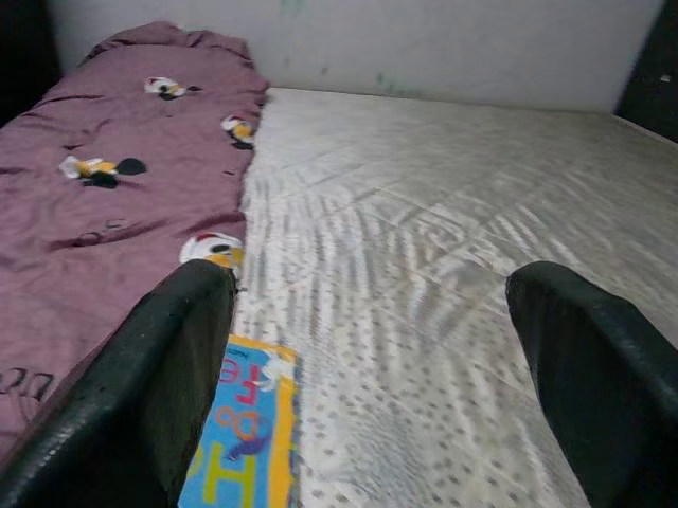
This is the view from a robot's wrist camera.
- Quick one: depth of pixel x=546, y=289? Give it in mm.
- about 87 mm
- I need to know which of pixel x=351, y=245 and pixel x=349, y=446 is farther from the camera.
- pixel x=351, y=245
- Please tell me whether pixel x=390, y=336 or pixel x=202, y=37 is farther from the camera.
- pixel x=202, y=37
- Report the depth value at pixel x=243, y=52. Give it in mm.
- about 1222 mm
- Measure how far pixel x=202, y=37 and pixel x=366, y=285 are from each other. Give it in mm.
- about 1008 mm
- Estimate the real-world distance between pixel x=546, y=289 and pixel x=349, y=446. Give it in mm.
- about 316 mm
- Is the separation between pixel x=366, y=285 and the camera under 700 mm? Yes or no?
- yes
